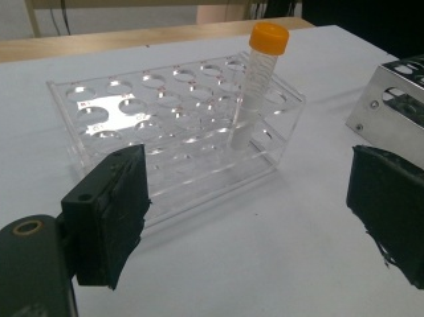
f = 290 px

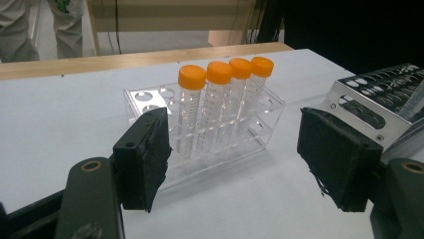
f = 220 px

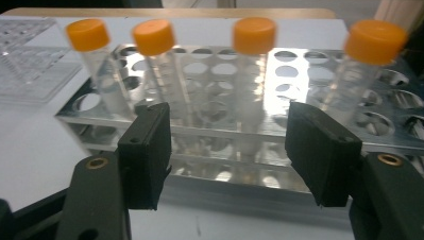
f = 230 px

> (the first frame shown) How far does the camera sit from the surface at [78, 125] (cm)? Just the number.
15.7
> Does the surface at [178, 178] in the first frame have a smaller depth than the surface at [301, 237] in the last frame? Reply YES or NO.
NO.
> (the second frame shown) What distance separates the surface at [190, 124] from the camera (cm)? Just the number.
19.0
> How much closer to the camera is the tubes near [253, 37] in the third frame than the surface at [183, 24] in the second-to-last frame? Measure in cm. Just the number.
147.5
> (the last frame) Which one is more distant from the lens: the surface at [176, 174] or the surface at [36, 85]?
surface at [36, 85]
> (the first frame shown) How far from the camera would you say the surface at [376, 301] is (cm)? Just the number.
18.2
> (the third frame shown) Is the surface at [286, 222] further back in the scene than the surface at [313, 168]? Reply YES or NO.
YES.
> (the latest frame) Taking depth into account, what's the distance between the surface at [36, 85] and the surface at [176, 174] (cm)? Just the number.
25.0
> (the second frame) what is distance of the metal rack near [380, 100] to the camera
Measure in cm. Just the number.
27.8
